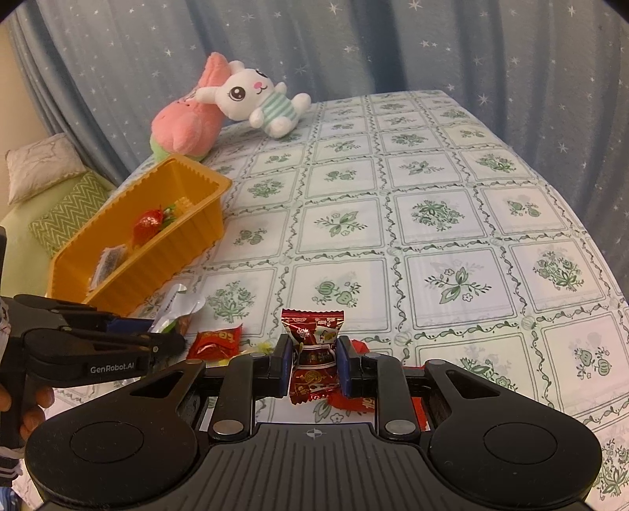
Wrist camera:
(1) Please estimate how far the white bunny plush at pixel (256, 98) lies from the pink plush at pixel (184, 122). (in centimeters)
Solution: 13.0 centimetres
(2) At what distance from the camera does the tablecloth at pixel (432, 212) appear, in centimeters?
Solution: 27.6 centimetres
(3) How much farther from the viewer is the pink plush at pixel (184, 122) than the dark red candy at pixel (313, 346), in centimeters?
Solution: 28.6 centimetres
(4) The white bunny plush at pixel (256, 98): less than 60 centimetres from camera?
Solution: yes
